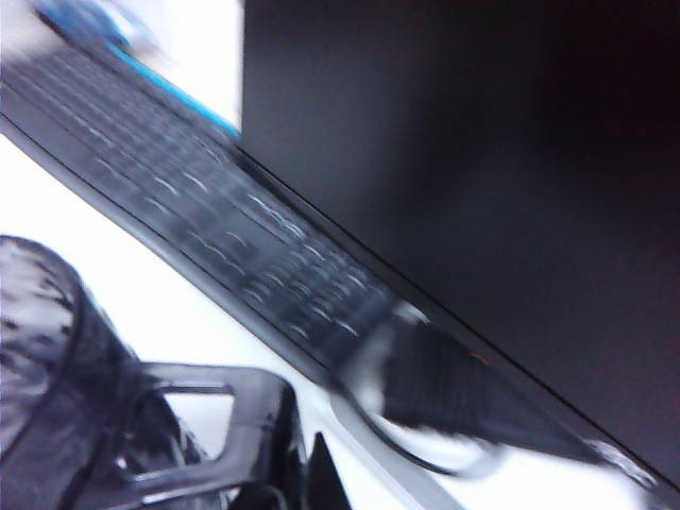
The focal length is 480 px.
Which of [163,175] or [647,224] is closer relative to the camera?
[647,224]

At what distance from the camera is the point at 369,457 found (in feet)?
0.94

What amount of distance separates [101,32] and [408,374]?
487mm

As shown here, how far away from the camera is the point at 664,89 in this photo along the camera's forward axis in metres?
0.14

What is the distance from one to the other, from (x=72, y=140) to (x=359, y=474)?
1.104 feet

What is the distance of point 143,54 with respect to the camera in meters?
0.52

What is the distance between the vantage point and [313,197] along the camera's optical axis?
0.28 m

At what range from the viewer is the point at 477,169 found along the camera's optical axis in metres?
0.20

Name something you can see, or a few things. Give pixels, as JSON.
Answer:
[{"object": "black cup", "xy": [58, 360]}]

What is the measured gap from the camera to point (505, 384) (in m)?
0.30

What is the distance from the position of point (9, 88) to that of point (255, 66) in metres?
0.31

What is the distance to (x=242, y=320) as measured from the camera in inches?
12.48

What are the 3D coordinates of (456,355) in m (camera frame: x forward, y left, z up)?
(0.308, -0.070, -0.065)

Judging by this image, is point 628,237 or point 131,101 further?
point 131,101

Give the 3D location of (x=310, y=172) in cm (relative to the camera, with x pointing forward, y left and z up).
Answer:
(26.9, 2.0, 4.5)

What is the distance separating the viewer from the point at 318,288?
33.3cm

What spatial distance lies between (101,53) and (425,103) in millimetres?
426

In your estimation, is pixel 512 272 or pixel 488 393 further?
pixel 488 393
